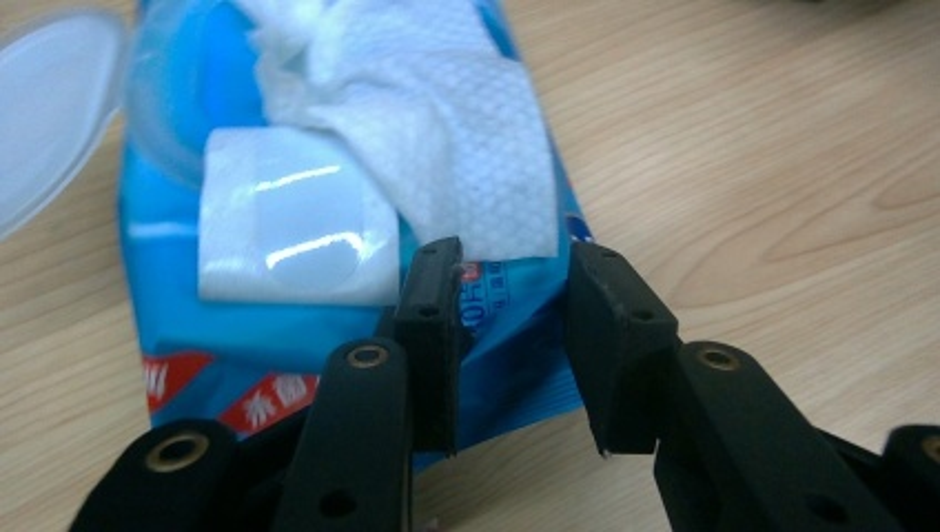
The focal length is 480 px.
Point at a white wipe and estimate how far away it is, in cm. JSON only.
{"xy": [298, 218], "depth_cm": 11.8}
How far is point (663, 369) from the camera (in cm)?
7.7
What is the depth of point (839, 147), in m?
0.19
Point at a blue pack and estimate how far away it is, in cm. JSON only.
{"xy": [236, 355], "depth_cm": 11.4}
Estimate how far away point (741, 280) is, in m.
0.17
